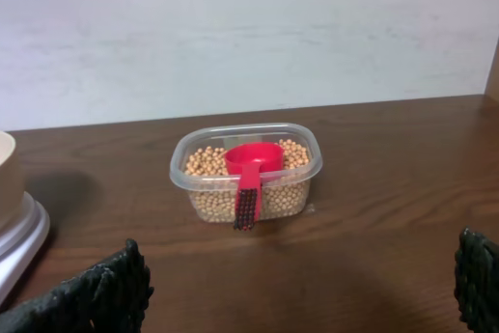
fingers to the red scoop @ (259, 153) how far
roughly 0.275 meters
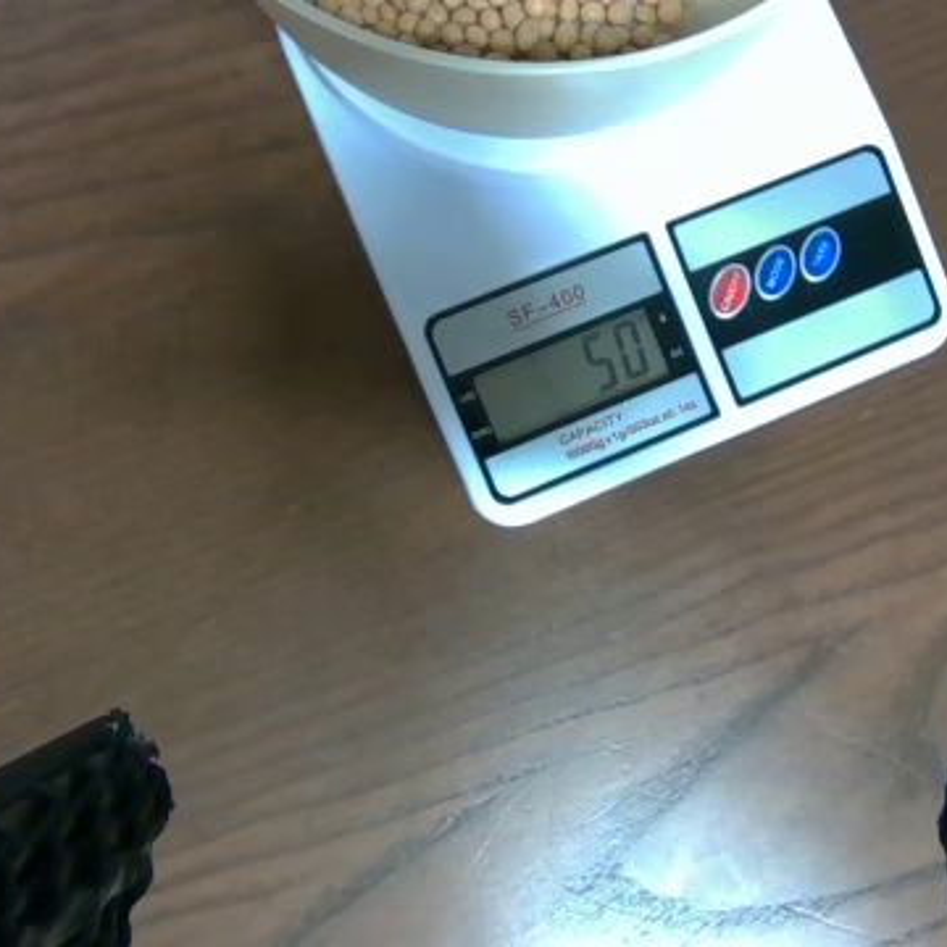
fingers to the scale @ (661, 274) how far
roughly 0.170 meters
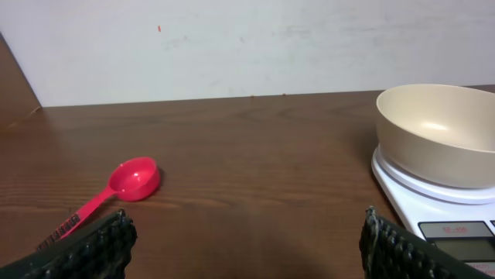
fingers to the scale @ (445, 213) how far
roughly 0.273 meters
